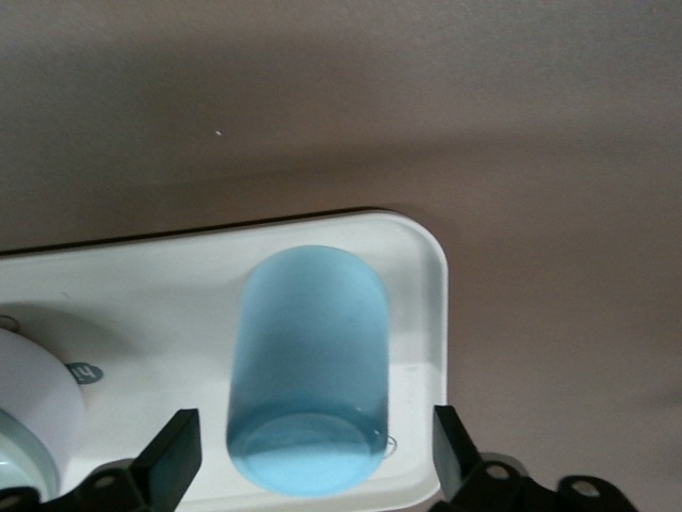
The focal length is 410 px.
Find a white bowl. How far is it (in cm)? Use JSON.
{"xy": [33, 411], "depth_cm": 18.4}
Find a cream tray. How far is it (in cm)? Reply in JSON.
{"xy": [161, 299], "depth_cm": 20.5}
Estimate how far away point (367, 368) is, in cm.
14.5
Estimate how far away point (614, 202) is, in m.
0.193
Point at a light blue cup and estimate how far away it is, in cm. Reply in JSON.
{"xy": [309, 362], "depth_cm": 13.8}
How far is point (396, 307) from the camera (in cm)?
21.3
